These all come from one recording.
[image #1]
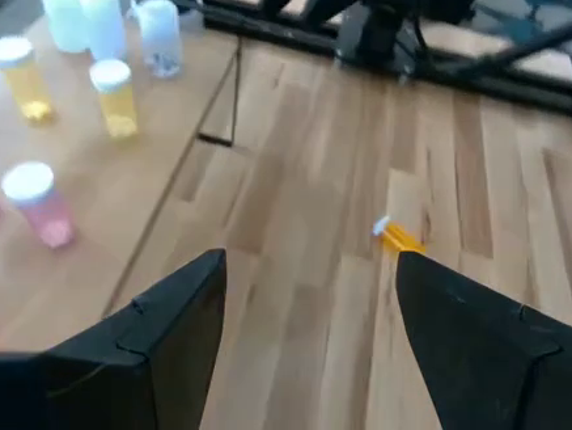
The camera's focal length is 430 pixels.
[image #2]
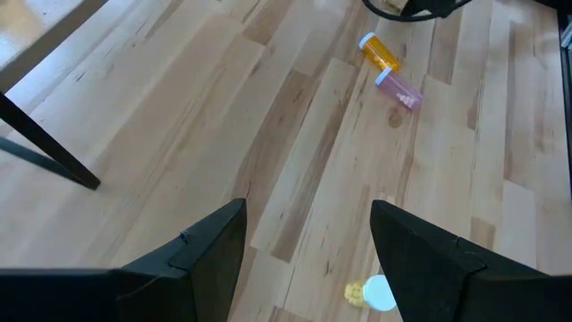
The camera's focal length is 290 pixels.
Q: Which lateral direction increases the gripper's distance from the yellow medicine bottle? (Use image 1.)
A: Right.
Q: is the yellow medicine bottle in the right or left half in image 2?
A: Right.
